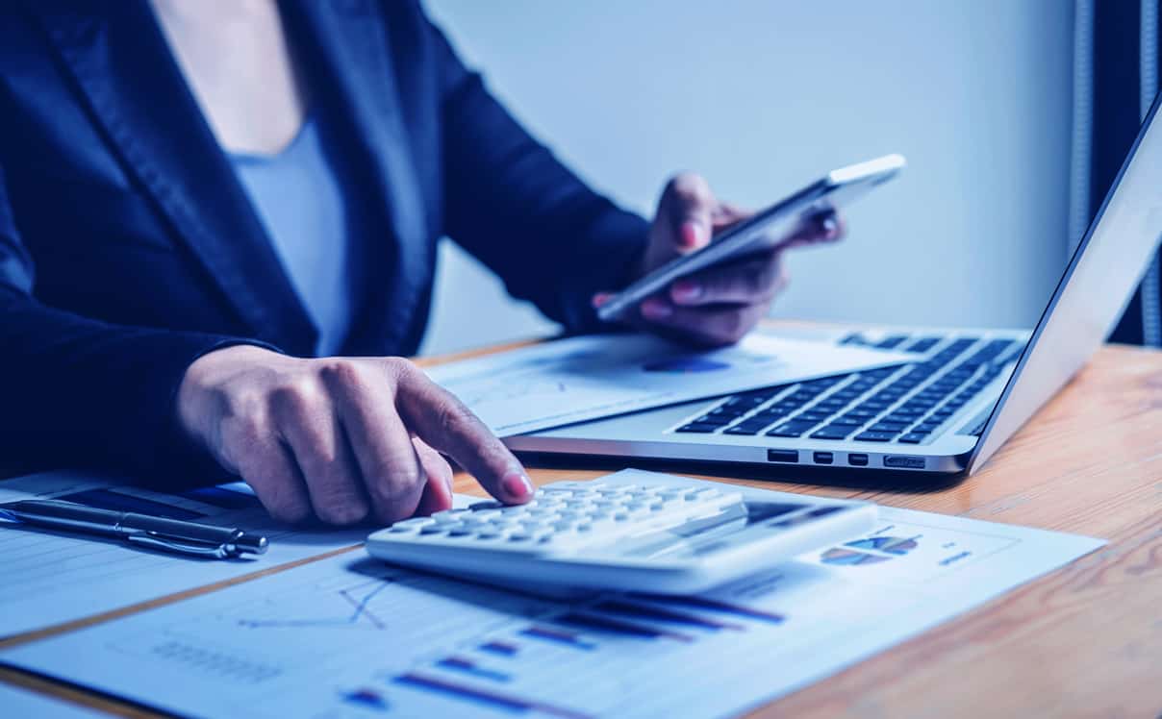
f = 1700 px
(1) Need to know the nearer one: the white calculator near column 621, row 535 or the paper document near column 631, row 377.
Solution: white calculator
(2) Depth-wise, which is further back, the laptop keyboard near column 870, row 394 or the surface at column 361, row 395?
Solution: laptop keyboard near column 870, row 394
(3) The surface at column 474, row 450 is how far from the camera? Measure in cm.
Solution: 62.2
